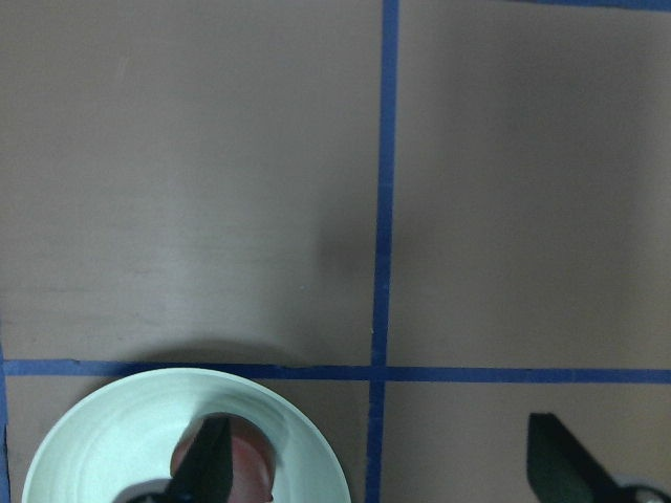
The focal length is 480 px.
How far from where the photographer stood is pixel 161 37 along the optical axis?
0.284 meters

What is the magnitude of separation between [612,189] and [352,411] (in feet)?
0.718

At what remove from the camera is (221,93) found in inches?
11.38

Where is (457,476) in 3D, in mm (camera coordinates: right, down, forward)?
(79, 152, 326)

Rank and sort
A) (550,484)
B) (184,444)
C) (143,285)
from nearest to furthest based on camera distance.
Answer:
1. (550,484)
2. (184,444)
3. (143,285)

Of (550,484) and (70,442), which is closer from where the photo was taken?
(550,484)

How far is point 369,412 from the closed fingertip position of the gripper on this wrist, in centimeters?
16.4

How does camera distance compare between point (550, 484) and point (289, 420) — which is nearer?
point (550, 484)

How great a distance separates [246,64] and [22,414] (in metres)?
0.262

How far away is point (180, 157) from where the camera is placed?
0.293 metres

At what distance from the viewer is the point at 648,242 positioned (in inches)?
12.28

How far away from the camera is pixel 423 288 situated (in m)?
0.309

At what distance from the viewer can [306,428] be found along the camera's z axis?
0.294 metres

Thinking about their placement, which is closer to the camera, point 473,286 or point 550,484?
point 550,484

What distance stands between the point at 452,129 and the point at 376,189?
0.059 meters

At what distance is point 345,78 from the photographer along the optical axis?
0.291 meters

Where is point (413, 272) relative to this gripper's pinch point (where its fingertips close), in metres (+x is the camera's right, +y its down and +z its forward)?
(0.035, -0.044, 0.147)

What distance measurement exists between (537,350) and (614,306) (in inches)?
2.29

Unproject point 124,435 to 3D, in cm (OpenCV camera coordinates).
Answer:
(-13.7, 11.8, 30.8)

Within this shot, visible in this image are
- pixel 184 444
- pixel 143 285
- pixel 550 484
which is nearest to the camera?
pixel 550 484

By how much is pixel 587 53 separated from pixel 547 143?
0.191 feet

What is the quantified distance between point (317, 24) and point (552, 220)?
0.188 m

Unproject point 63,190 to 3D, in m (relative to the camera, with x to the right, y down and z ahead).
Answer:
(-0.167, -0.036, 0.292)

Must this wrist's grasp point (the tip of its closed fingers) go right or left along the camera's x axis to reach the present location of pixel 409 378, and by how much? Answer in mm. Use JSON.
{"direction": "right", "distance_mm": 33}

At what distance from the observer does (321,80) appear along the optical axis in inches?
11.44

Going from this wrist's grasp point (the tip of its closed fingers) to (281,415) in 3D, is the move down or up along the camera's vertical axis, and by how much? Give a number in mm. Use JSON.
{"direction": "down", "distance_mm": 45}

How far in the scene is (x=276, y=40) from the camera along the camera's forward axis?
287 millimetres
